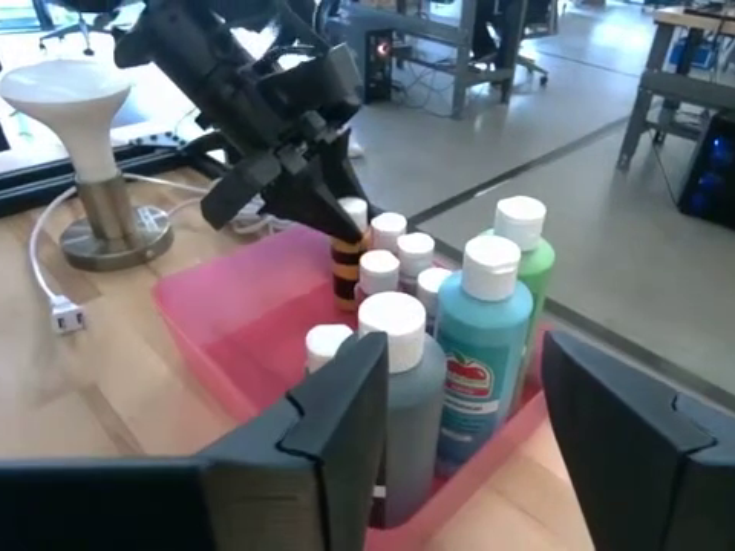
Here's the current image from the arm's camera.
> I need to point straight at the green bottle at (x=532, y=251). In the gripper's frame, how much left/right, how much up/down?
Aligning the claw with the green bottle at (x=532, y=251) in the gripper's frame takes 4.8 cm to the right and 3.4 cm down.
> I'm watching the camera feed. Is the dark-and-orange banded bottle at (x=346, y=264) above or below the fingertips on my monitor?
In the picture, the dark-and-orange banded bottle at (x=346, y=264) is above the fingertips.
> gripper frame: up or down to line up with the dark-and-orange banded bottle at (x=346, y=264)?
In the gripper's own frame, the vertical direction toward the dark-and-orange banded bottle at (x=346, y=264) is down.
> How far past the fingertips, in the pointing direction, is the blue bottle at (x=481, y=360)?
Roughly 12.6 cm ahead of the tips.
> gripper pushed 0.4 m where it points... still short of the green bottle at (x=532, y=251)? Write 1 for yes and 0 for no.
0
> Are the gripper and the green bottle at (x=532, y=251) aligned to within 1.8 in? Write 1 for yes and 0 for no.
0
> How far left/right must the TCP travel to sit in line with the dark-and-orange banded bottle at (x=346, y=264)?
About 8.0 cm to the left, I think.
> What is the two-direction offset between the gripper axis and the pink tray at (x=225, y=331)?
The sideways and vertical offset from the gripper's axis to the pink tray at (x=225, y=331) is 17.7 cm to the left and 13.3 cm down.
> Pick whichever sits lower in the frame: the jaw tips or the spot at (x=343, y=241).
The jaw tips are lower in the frame.
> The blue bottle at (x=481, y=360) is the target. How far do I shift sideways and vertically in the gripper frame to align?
To line the gripper up with the blue bottle at (x=481, y=360) in its own frame, it should move 1.6 cm to the right and 7.6 cm down.
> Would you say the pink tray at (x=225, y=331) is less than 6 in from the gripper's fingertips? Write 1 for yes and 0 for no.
0
